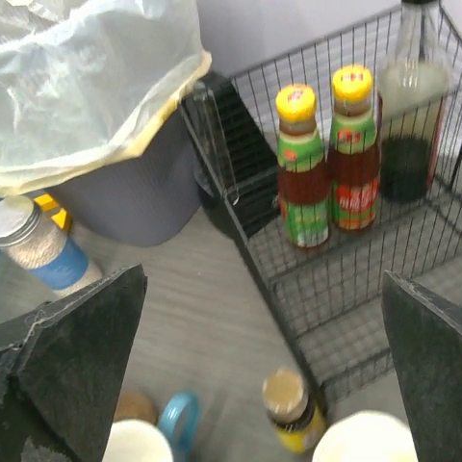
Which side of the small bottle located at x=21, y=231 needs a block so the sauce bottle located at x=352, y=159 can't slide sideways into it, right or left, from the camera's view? right
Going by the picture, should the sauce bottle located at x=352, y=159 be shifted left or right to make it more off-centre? right
